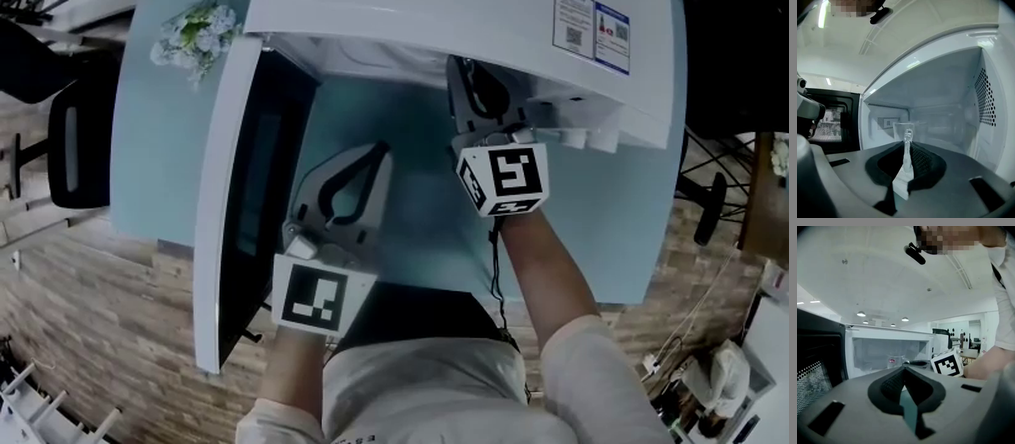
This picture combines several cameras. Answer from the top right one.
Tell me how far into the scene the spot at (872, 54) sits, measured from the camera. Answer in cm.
199cm.
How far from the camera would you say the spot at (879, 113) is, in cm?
26cm.
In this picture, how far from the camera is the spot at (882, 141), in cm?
26cm.
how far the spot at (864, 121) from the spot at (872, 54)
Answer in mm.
3132mm.
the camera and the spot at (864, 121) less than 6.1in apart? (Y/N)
N.
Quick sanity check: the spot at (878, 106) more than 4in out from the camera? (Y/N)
Y.
